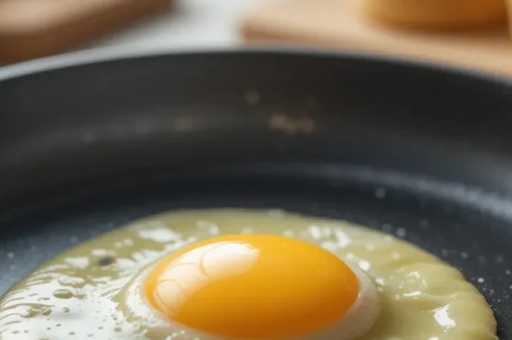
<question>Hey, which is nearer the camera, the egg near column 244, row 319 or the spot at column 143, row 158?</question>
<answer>The egg near column 244, row 319.</answer>
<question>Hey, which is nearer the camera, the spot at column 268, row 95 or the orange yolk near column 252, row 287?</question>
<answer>The orange yolk near column 252, row 287.</answer>
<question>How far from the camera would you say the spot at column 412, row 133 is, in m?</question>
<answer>0.469 metres.</answer>
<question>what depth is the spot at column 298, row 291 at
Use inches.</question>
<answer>14.8 inches.</answer>
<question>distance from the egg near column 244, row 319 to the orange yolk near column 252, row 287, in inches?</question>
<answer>0.3 inches.</answer>
